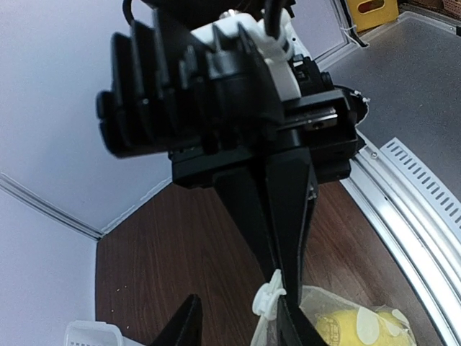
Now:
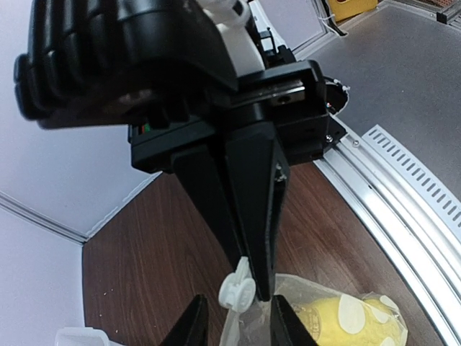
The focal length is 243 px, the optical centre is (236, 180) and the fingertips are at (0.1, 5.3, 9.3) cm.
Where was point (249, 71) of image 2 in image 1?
[287, 97]
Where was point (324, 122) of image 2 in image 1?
[353, 146]
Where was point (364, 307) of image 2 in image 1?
[379, 320]
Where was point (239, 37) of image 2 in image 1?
[282, 69]
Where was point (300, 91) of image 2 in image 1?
[333, 118]
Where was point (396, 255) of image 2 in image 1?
[407, 265]
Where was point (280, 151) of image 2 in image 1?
[313, 174]
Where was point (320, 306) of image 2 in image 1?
[340, 317]
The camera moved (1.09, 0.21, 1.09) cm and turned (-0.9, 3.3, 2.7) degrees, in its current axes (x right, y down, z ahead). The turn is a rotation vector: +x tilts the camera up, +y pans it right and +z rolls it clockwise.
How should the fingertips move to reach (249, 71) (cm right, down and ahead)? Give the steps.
Match in image 1: (287, 97)
Lens distortion: too large to triangulate
Depth by eye ≈ 9.7 cm
Right of the camera ≈ 0.6 cm
Down from the camera ≈ -4.7 cm
From the fingertips = (right, down, depth) − fingertips = (0.6, -4.7, 9.7) − (0.1, 5.3, 9.3) = (0.5, -10.0, 0.4) cm
Between the fingers? no
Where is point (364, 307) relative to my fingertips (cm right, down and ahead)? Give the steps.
Match in image 1: (379, 320)
Lens distortion: too large to triangulate
Depth by eye ≈ 14.2 cm
Right of the camera ≈ 9.2 cm
Down from the camera ≈ 9.1 cm
From the fingertips = (right, down, depth) − fingertips = (9.2, 9.1, 14.2) − (0.1, 5.3, 9.3) = (9.1, 3.8, 4.9) cm
Between the fingers? no
